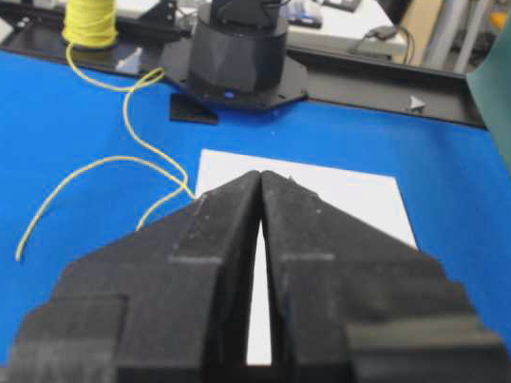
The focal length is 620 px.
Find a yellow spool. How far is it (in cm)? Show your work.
Position in the image: (91, 7)
Edges: (64, 10), (115, 12)
Apparent size = sqrt((115 - 64)^2 + (12 - 10)^2) = 51 px
Real size: about 6.8 cm
Distance from the camera = focal length * real size / apparent size = 620 * 6.8 / 51 = 82.7 cm
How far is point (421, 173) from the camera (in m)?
0.73
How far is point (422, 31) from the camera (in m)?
2.29
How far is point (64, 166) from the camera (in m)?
0.62
